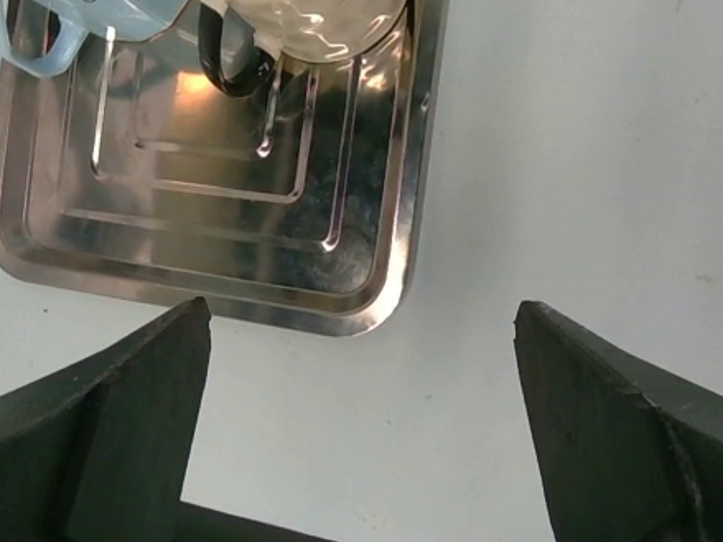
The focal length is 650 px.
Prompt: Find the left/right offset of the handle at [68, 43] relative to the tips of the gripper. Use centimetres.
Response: left by 16.4 cm

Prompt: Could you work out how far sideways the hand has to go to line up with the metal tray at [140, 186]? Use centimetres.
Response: left by 12.7 cm

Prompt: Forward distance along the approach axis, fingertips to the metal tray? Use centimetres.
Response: 17.4 cm

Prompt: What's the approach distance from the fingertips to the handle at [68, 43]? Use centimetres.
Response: 22.8 cm

